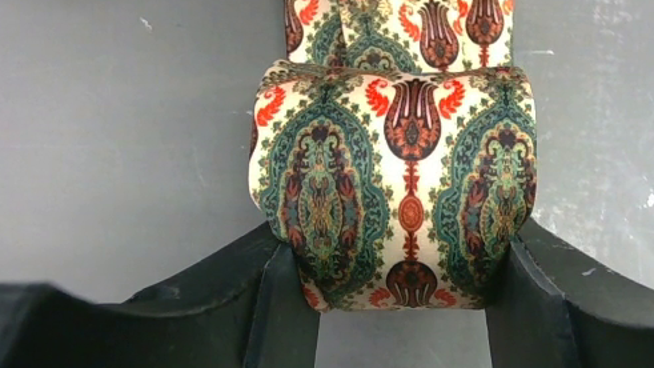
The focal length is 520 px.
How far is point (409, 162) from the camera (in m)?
0.10
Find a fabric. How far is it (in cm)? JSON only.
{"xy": [394, 176], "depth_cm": 10.1}
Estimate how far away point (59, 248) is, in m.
0.15
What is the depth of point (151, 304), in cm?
6.6
